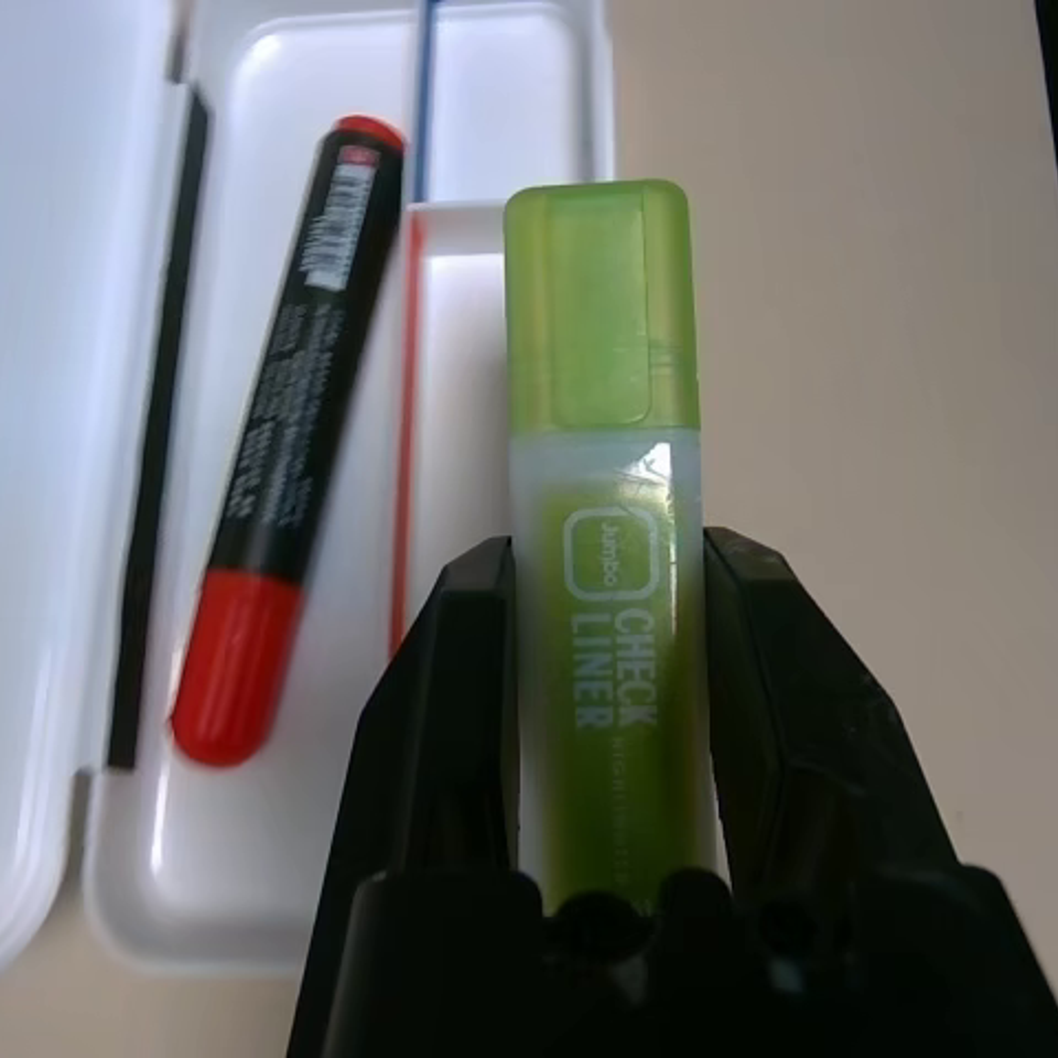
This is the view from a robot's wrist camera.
- true length of the marker at column 289, row 541: 12.4 centimetres
- the marker at column 289, row 541 distance from lens: 15.1 centimetres
- the green highlighter at column 600, row 378 depth: 11.1 centimetres
- the marker at column 289, row 541 aperture needed: 1.6 centimetres
